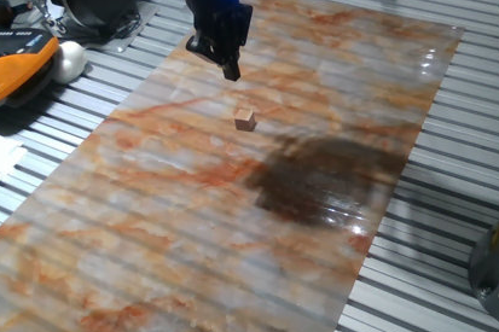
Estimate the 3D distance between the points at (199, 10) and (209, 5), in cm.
1.6
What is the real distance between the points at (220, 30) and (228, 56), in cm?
4.8
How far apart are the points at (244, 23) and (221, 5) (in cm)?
8.8
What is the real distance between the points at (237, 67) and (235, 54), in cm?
1.8
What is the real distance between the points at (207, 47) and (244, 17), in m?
0.090
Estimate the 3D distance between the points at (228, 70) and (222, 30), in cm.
7.4
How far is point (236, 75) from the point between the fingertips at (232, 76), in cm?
0.6
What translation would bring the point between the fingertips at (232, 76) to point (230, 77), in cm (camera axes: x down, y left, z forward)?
0.5, 0.2, -1.6
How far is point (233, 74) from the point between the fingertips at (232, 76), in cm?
1.9
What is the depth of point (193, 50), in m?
0.749
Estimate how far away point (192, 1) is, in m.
0.721
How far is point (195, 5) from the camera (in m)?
0.723
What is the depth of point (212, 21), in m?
0.744
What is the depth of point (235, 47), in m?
0.804
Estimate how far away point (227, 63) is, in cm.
80.9
